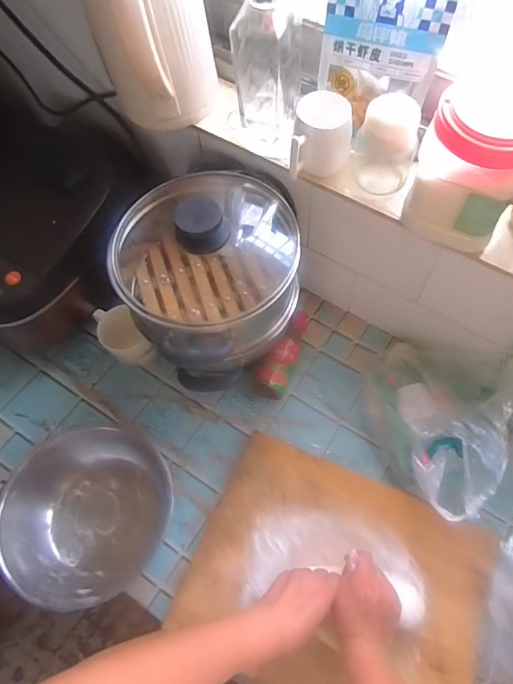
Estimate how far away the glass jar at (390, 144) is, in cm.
56.6
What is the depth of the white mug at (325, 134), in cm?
57.2
